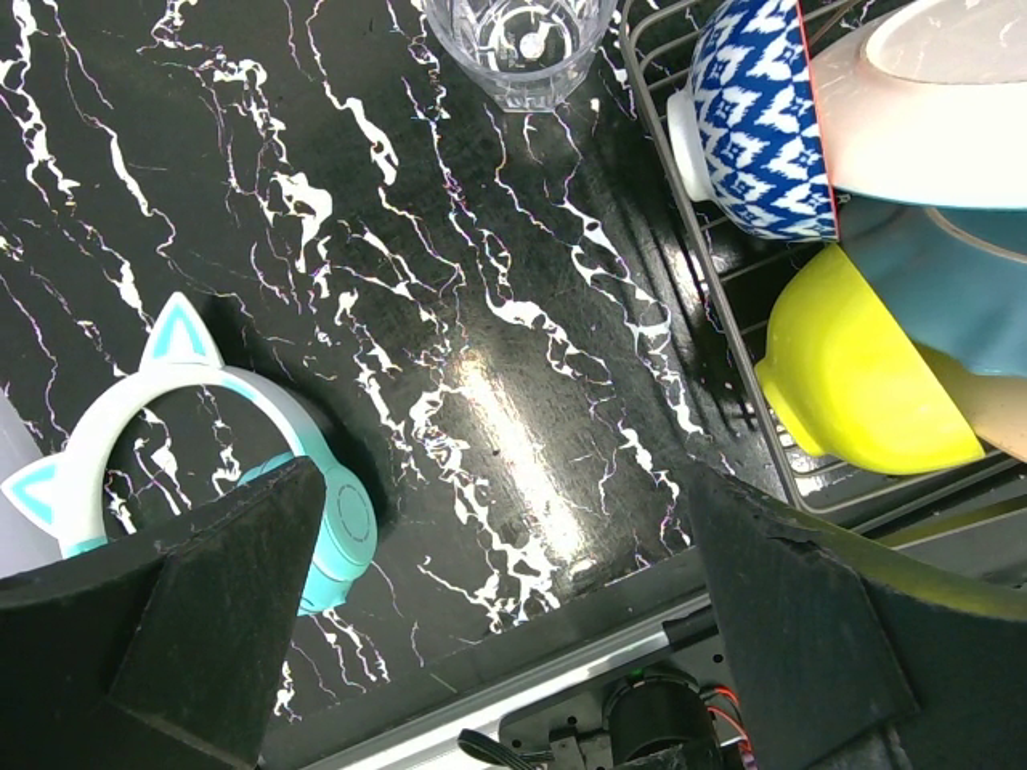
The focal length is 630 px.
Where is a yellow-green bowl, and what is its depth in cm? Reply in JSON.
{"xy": [843, 376], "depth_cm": 24.8}
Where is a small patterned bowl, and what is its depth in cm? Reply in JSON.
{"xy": [743, 129], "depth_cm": 23.3}
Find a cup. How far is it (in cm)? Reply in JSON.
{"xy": [525, 48], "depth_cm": 34.2}
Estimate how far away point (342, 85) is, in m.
0.353
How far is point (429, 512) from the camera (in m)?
0.391
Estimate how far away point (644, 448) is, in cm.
37.5
